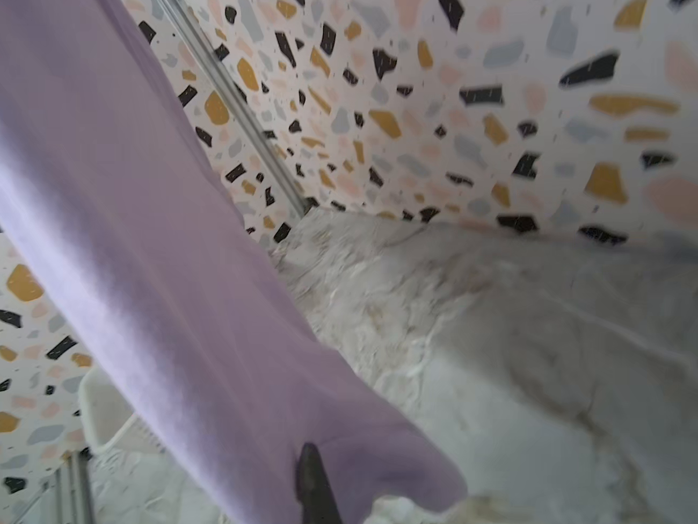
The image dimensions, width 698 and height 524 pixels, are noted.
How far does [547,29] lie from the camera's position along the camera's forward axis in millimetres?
376

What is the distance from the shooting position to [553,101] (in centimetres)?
42.2

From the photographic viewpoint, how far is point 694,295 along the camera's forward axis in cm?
41.3

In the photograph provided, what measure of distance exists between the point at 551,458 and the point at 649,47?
34.7 centimetres

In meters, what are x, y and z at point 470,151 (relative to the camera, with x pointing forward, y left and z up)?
(0.532, -0.164, 0.144)

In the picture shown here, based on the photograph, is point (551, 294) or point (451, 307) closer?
point (551, 294)

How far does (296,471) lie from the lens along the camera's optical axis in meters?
0.082

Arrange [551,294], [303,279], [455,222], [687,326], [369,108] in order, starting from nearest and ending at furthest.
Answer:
1. [687,326]
2. [551,294]
3. [369,108]
4. [455,222]
5. [303,279]

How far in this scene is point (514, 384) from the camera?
423mm

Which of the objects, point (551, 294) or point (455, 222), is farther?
point (455, 222)

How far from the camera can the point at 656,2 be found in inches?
12.78

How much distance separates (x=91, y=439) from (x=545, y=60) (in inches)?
29.41

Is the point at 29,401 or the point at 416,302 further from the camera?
the point at 29,401

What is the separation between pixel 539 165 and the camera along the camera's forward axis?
1.598 ft

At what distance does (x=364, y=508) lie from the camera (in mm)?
123

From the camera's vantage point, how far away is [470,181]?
0.570 m

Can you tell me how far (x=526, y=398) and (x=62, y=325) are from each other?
0.772m

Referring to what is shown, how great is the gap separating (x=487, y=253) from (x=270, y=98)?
48.8 cm

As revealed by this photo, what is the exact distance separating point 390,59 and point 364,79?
56 mm

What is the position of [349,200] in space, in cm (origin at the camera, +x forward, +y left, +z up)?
(80.1, 0.4, 12.6)

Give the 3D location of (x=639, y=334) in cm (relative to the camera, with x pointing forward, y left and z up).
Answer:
(40.8, -28.3, -6.7)

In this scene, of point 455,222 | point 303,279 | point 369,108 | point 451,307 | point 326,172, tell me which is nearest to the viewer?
point 451,307

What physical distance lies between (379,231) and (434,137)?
0.689 ft
